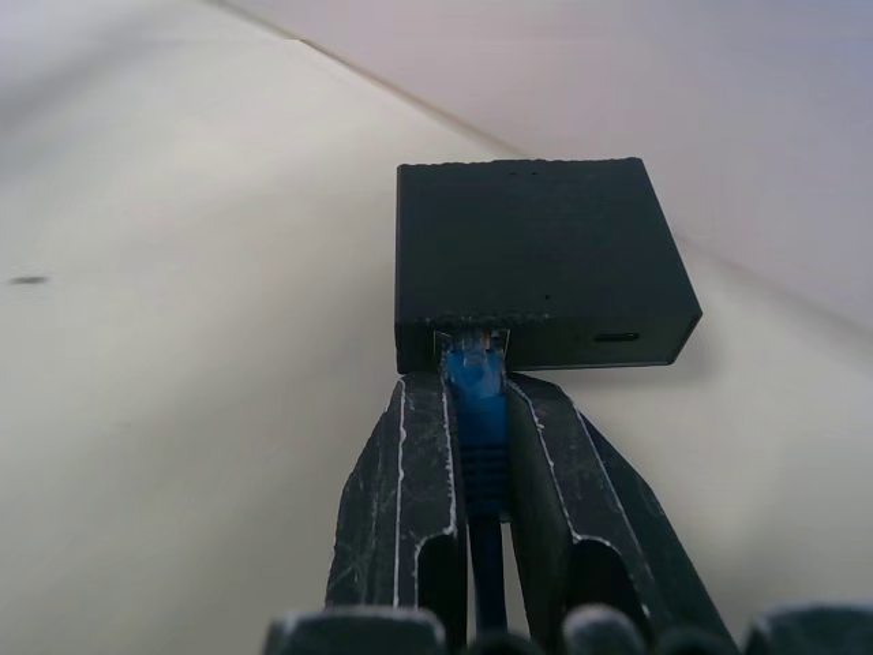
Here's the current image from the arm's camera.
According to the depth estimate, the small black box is 0.100 metres from the camera.
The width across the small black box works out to 0.053 metres.
